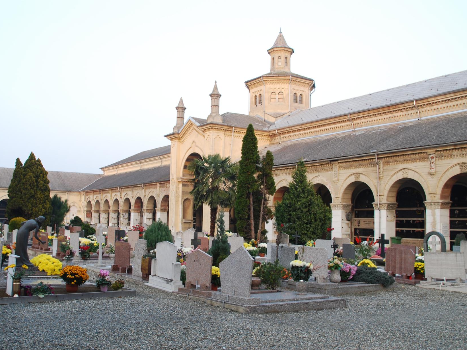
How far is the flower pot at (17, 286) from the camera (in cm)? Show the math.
Edges: (16, 279), (16, 296)
Actual size: about 36.5 cm
Apparent size = 296 - 279 = 17 px
Focal length: about 450 px
Distance from the camera = focal length * actual size / apparent size = 450 * 36.5 / 17 = 966.2 cm
